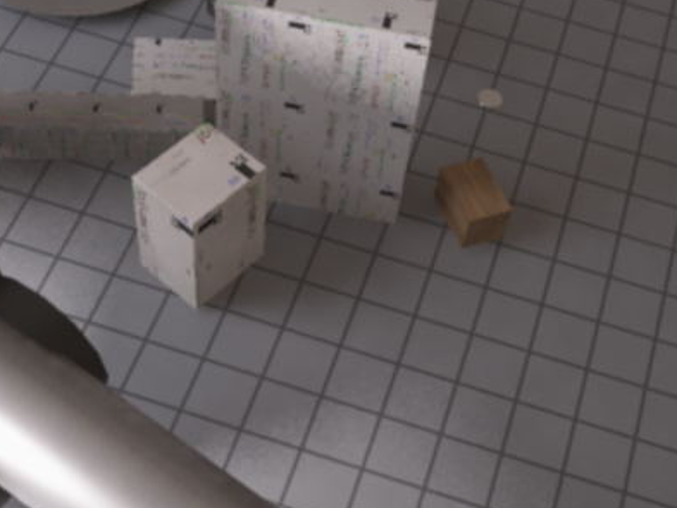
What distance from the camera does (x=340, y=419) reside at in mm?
919

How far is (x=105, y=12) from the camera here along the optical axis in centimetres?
115.3

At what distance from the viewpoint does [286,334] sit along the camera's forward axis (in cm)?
96.0

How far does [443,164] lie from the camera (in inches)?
42.38

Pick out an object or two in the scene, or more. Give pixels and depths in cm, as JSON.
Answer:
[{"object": "box", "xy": [321, 80], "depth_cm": 90.9}]

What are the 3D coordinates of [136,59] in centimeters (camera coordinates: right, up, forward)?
(-17.9, 17.3, 108.2)

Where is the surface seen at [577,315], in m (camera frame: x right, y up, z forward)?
(0.199, -0.051, 0.992)

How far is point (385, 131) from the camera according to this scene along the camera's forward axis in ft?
3.09

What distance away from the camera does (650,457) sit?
3.019 ft

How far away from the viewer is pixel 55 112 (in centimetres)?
102.3

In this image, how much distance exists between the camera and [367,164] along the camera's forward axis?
3.205ft
